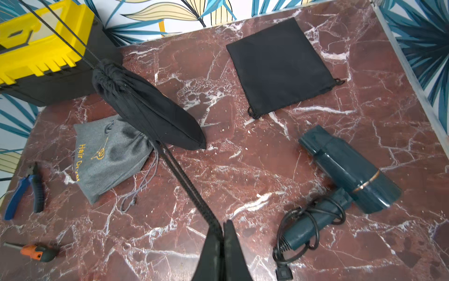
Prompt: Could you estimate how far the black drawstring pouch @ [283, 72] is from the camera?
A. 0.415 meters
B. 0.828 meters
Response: A. 0.415 meters

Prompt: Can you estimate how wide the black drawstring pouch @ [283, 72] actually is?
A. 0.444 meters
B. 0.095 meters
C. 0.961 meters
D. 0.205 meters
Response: D. 0.205 meters

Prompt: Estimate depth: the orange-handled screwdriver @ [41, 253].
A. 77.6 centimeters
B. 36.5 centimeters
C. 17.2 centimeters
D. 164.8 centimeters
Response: B. 36.5 centimeters

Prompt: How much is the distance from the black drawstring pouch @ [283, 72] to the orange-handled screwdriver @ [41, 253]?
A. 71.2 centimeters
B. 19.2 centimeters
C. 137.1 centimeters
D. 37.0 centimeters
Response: A. 71.2 centimeters

